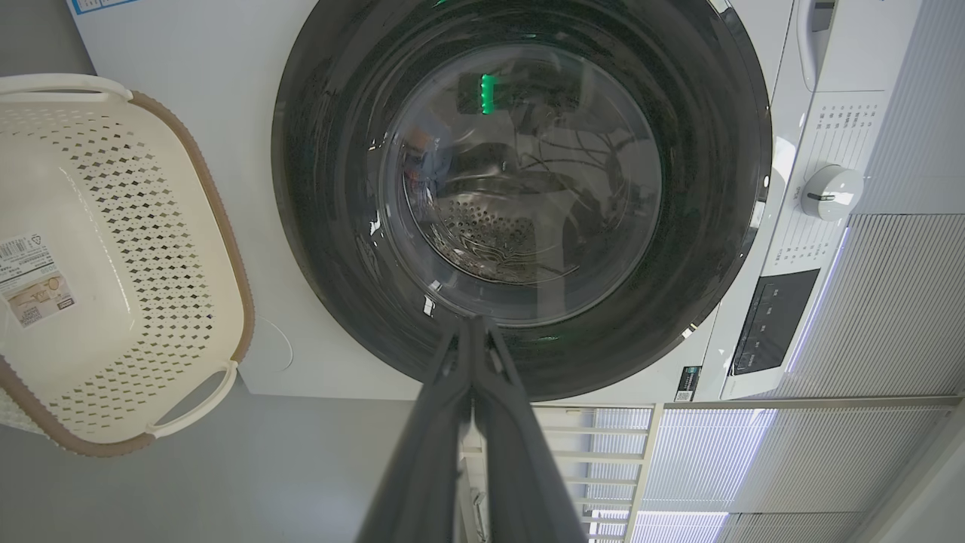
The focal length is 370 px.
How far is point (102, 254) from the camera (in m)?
0.38
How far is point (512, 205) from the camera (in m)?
0.40
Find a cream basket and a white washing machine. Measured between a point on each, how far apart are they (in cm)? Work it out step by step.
Cream basket: pixel (129, 314), depth ≈ 39.9 cm
White washing machine: pixel (390, 119), depth ≈ 35.0 cm
Gap across the image ≈ 36.5 cm
Depth gap = 39.9 − 35.0 = 4.9 cm
Distance = √(gap across the image² + depth gap²) = √(36.5² + 4.9²) = 36.8 cm
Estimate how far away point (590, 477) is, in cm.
176.9
